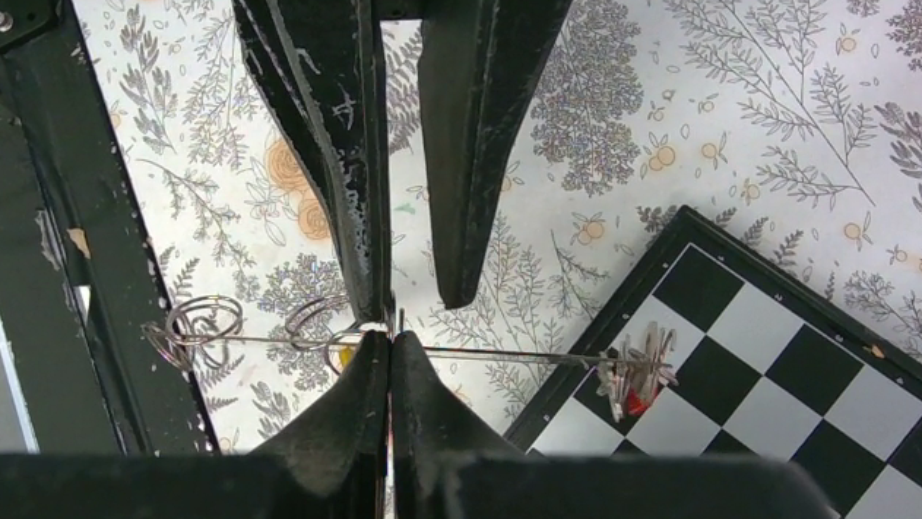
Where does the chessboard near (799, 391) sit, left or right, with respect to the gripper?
right
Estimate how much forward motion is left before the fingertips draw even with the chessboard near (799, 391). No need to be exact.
about 80 mm
